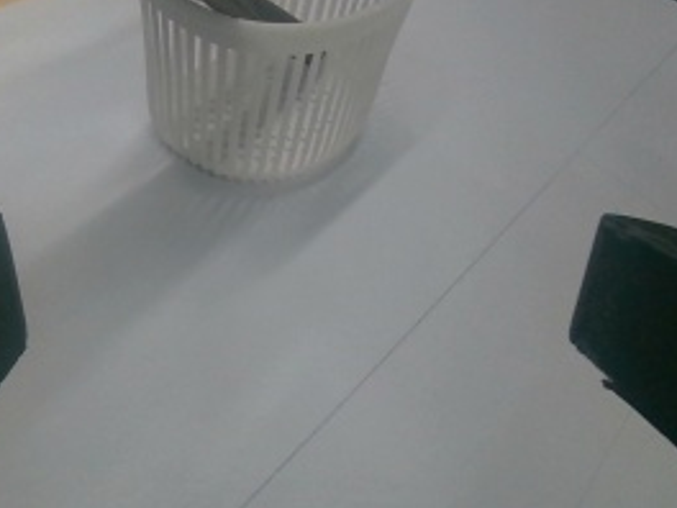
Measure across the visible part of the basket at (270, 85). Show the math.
True span: about 10.8 cm
Edges: (147, 79), (380, 79)
Apparent span = 380 - 147 = 233 px
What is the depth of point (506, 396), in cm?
23.8
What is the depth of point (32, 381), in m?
0.213
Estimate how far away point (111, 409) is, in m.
0.212
